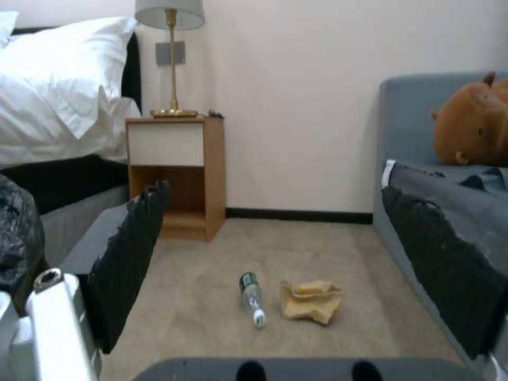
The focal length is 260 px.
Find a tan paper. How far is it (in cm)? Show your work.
Location: (315, 300)
Edge pixels: (281, 296), (339, 304)
Span in the image = √((339 - 281)² + (304 - 296)²) = 59 px
Physical span ≈ 17.0 cm
Distance = focal length · physical span / span in the image = 260 · 17.0 / 59 = 74.9 cm
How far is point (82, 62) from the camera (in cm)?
122.6
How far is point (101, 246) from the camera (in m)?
0.083
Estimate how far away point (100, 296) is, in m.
0.076
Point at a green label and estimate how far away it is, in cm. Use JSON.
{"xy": [247, 279], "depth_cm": 81.4}
